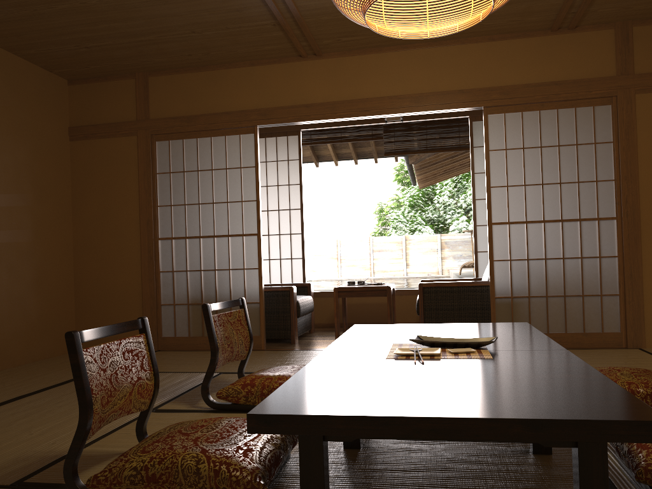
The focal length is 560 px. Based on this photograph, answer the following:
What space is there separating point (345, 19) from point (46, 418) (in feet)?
10.6

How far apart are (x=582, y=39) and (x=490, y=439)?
159 inches

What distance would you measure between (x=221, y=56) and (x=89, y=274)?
7.51 feet

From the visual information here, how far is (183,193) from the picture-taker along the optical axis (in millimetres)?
8880

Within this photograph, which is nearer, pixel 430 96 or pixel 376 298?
pixel 430 96

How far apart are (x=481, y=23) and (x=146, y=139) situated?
298 cm

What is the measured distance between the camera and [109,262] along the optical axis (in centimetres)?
513

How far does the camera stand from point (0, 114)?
4390 millimetres

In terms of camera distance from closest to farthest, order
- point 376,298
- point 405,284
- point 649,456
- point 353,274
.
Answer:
1. point 649,456
2. point 376,298
3. point 405,284
4. point 353,274

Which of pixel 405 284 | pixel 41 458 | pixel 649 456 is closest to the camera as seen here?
pixel 649 456

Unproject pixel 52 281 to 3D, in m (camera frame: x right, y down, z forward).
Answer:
(-2.38, 0.22, 4.91)

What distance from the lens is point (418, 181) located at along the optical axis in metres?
10.5

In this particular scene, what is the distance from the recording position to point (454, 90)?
14.9ft

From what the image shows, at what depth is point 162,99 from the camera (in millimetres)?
5045

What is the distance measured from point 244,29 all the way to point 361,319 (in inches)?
134

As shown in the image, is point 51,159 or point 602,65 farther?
point 51,159

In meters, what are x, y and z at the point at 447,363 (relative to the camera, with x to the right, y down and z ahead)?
(0.44, 0.39, 2.05)

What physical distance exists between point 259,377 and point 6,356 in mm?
2581

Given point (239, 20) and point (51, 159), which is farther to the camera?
point (51, 159)

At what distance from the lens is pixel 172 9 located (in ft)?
12.7

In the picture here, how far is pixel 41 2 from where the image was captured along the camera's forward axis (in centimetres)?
369

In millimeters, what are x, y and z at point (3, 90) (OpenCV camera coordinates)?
(-2529, -1300, 4428)

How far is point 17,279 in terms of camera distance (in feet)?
14.8
